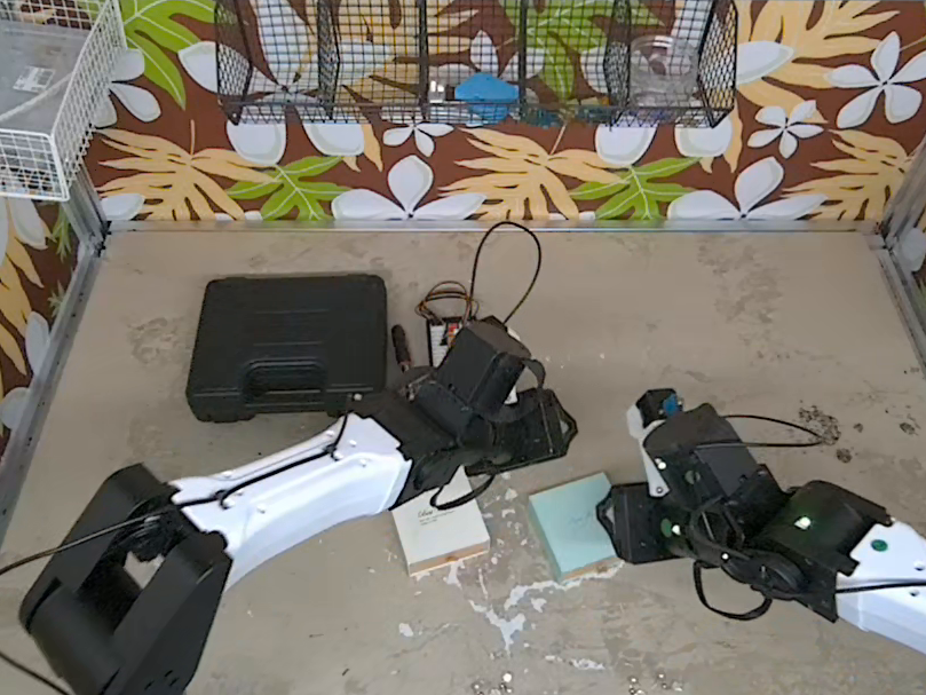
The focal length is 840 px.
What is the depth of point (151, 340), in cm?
110.6
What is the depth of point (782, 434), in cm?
102.0
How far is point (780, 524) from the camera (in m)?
0.58
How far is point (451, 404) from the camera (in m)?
0.68
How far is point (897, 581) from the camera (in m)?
0.52
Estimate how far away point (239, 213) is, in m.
1.26
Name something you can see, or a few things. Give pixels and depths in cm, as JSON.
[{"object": "black wire basket", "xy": [346, 32], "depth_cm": 100.7}, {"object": "blue object in basket", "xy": [490, 96], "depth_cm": 96.5}, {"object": "black plastic tool case", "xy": [264, 342], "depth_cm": 103.5}]
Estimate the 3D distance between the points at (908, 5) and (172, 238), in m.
1.02
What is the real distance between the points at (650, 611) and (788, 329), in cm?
45.7
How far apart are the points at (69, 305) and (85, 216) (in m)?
0.13
